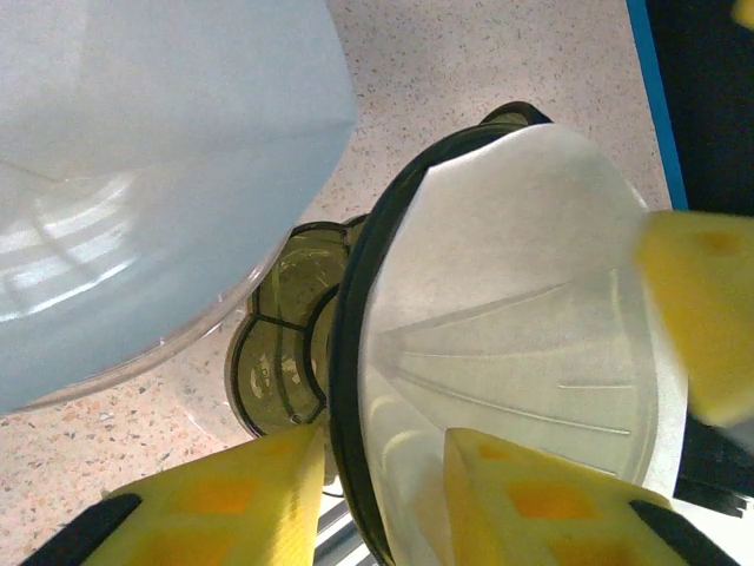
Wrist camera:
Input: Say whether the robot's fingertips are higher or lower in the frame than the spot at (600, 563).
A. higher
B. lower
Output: A. higher
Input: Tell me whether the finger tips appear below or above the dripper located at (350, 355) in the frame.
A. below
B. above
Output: A. below
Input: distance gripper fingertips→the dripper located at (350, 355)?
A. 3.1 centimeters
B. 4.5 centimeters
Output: A. 3.1 centimeters
